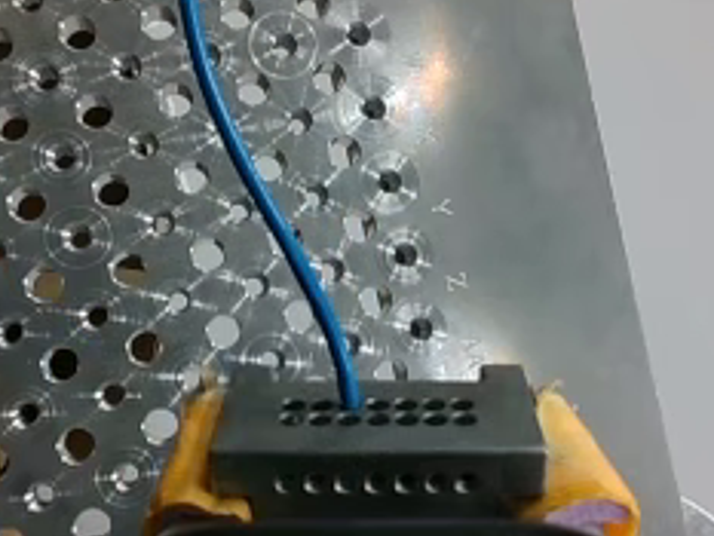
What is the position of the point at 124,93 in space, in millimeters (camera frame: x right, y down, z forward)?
(-58, -44, 234)

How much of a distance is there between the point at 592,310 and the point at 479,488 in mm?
150

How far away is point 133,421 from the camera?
0.226m

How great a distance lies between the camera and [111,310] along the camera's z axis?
228 mm

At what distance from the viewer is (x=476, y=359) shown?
244 millimetres

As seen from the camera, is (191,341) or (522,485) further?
(191,341)

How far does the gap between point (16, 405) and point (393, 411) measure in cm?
13.6

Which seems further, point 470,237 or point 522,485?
point 470,237

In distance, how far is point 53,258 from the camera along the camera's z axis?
0.227m

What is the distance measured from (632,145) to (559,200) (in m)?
0.032

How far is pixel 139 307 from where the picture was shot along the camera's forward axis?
9.02 inches

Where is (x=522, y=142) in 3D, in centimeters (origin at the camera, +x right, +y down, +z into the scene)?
(4.5, -3.4, 25.3)

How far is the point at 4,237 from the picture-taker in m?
0.225

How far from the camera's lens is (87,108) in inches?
9.34

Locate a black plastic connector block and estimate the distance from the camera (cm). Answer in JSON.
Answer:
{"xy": [378, 439], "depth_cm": 11.2}

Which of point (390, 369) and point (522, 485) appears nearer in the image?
point (522, 485)

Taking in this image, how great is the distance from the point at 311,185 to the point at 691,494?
14.2 centimetres

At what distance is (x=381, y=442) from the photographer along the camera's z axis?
11.1 cm
